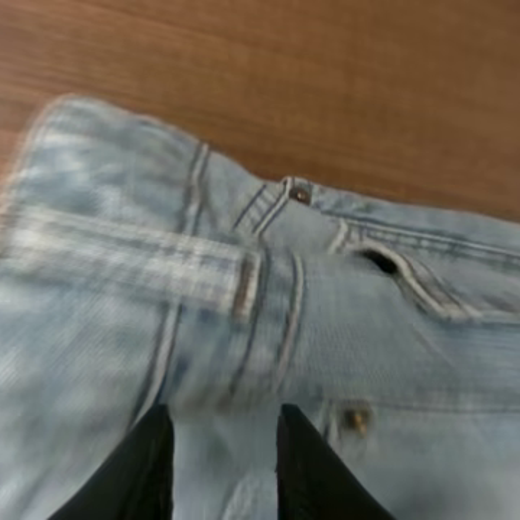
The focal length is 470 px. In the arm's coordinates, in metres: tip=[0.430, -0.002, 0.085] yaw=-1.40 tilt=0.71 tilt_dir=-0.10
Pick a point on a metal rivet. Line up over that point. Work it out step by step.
Metal rivet: pixel (301, 195)
Going straight down, the gripper lands at: (174, 397)
Error right in the image ≈ 0.056 m
Error up in the image ≈ 0.090 m
Image right, in the arm's axes = (cos(yaw), sin(yaw)) = (cos(-1.40), sin(-1.40)) = (0.170, -0.985)
Image up, in the arm's axes = (-sin(yaw), cos(yaw)) = (0.985, 0.170)
Move = error right × image right + error up × image up = 0.056 × (0.170, -0.985) + 0.090 × (0.985, 0.170) = (0.098, -0.040) m
Goal = tip + move = (0.430, -0.002) + (0.098, -0.040) = (0.528, -0.042) m
Length of the move = √(0.098² + (-0.040)²) = 0.106 m
Lined up to begin with (within 0.02 m)? 0.106 ≥ 0.02, so no
